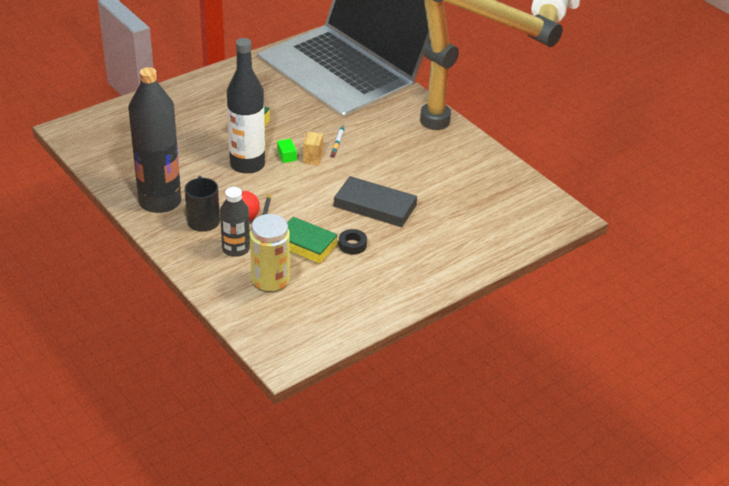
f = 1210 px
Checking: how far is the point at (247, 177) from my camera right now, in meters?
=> around 2.58 m
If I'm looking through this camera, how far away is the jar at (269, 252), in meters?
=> around 2.24 m
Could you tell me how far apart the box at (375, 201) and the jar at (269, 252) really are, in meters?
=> around 0.33 m
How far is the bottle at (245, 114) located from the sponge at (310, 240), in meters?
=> around 0.31 m
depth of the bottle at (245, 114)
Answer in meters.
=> around 2.49 m
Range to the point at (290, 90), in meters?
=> around 2.83 m
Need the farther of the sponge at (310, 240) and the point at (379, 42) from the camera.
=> the point at (379, 42)
